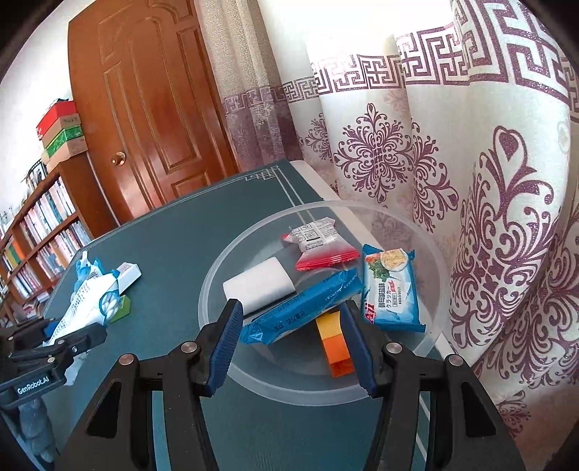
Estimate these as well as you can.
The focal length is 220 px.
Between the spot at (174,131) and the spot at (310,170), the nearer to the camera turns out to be the spot at (310,170).
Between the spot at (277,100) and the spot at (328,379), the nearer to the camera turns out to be the spot at (328,379).
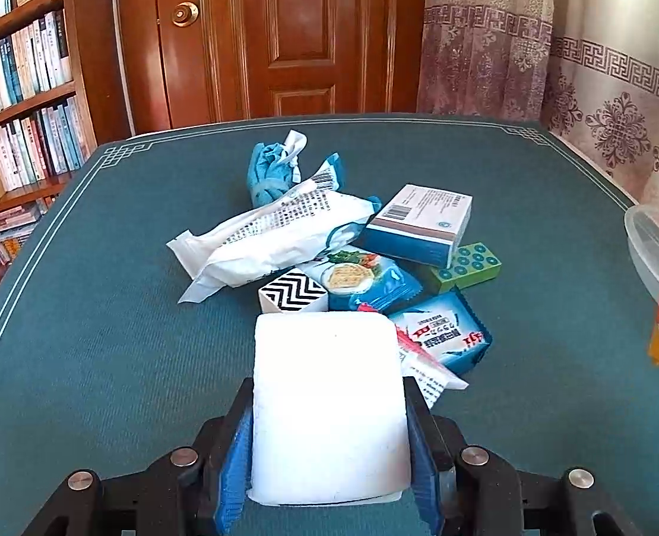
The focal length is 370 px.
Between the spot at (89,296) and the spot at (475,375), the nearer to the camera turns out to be the spot at (475,375).
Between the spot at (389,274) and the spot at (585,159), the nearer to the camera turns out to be the spot at (389,274).
